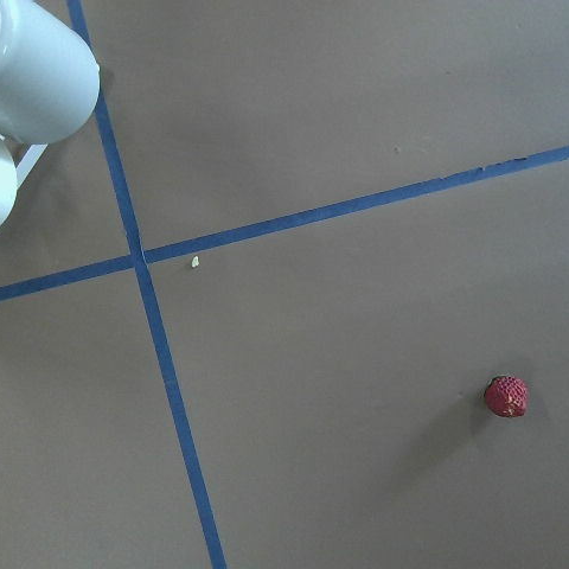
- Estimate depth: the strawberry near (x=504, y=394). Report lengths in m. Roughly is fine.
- 0.39 m from the camera.
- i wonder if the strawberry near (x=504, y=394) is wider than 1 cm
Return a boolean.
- True
